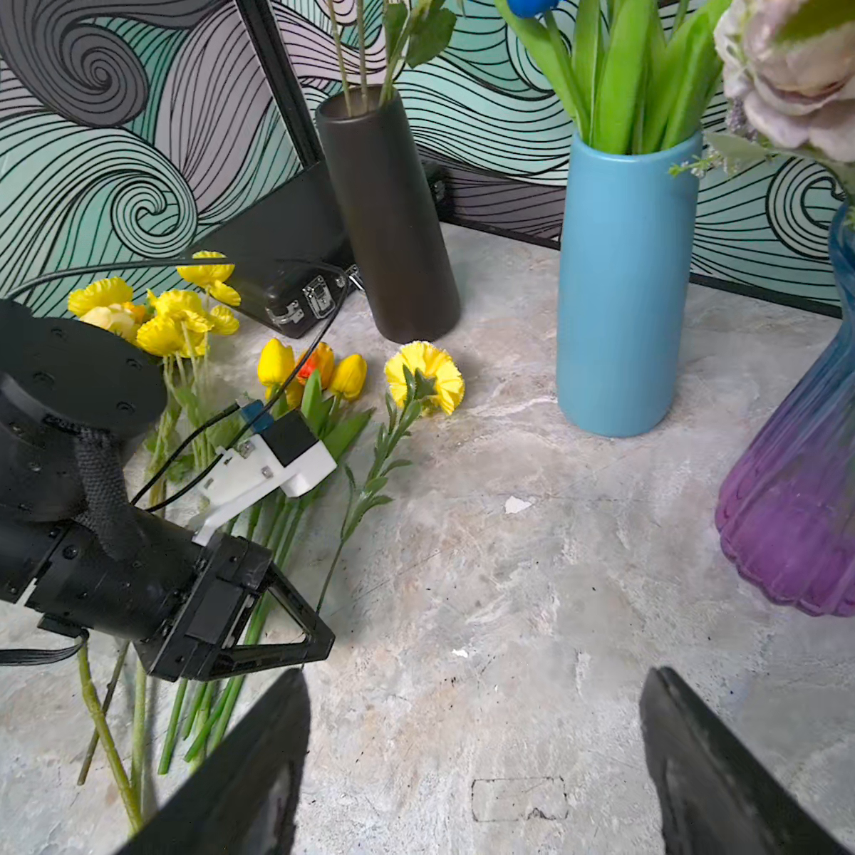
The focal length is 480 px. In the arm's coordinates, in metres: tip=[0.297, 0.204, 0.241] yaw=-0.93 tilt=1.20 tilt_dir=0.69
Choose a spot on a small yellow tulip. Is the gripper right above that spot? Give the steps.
Small yellow tulip: pixel (349, 378)
Going straight down, the gripper lands at: (529, 819)
Error right in the image ≈ -0.150 m
Error up in the image ≈ 0.322 m
Image right, in the arm's axes = (cos(yaw), sin(yaw)) = (cos(-0.93), sin(-0.93)) = (0.598, -0.802)
Image up, in the arm's axes = (-sin(yaw), cos(yaw)) = (0.802, 0.598)
Move = error right · image right + error up · image up = -0.150 · (0.598, -0.802) + 0.322 · (0.802, 0.598) = (0.169, 0.313) m
Target = tip + move = (0.297, 0.204) + (0.169, 0.313) = (0.466, 0.517) m
Distance to move = √(0.169² + 0.313²) = 0.356 m
Lined up (within 0.02 m)? 0.356 ≥ 0.02, so no
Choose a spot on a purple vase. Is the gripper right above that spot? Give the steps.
Purple vase: pixel (848, 476)
Going straight down, the gripper lands at: (529, 819)
Error right in the image ≈ 0.169 m
Error up in the image ≈ 0.113 m
Image right, in the arm's axes = (cos(yaw), sin(yaw)) = (cos(-0.93), sin(-0.93)) = (0.598, -0.802)
Image up, in the arm's axes = (-sin(yaw), cos(yaw)) = (0.802, 0.598)
Move = error right · image right + error up · image up = 0.169 · (0.598, -0.802) + 0.113 · (0.802, 0.598) = (0.192, -0.068) m
Target = tip + move = (0.297, 0.204) + (0.192, -0.068) = (0.489, 0.136) m
Distance to move = √(0.192² + (-0.068)²) = 0.204 m
Lined up (within 0.02 m)? 0.204 ≥ 0.02, so no
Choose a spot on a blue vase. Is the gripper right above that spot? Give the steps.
Blue vase: pixel (629, 206)
Going straight down, the gripper lands at: (529, 819)
Error right in the image ≈ 0.086 m
Error up in the image ≈ 0.244 m
Image right, in the arm's axes = (cos(yaw), sin(yaw)) = (cos(-0.93), sin(-0.93)) = (0.598, -0.802)
Image up, in the arm's axes = (-sin(yaw), cos(yaw)) = (0.802, 0.598)
Move = error right · image right + error up · image up = 0.086 · (0.598, -0.802) + 0.244 · (0.802, 0.598) = (0.247, 0.077) m
Target = tip + move = (0.297, 0.204) + (0.247, 0.077) = (0.544, 0.281) m
Distance to move = √(0.247² + 0.077²) = 0.259 m
Lined up (within 0.02 m)? 0.259 ≥ 0.02, so no
